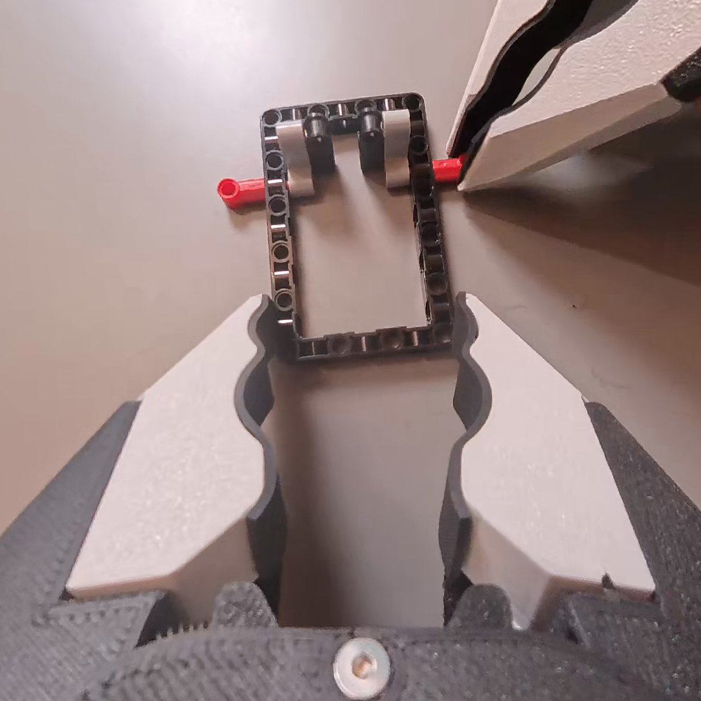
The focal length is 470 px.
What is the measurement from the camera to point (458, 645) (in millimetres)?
52

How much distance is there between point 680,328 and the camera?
149 mm

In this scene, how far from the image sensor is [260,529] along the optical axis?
72 millimetres

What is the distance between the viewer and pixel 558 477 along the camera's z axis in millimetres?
76

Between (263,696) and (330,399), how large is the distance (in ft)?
0.344

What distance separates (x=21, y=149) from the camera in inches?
6.81

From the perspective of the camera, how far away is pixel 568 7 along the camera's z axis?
11.9 cm

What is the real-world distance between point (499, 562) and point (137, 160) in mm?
171

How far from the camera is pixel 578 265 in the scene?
0.155m

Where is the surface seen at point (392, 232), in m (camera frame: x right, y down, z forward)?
(0.015, -0.041, 0.160)

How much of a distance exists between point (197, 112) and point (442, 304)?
0.113 m

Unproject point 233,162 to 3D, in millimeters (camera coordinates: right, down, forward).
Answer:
(-41, -67, 168)

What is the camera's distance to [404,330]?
149 millimetres

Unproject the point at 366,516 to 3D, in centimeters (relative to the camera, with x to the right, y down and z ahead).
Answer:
(0.6, 5.0, 14.5)

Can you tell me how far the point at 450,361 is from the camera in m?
0.152

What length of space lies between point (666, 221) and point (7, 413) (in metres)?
0.225
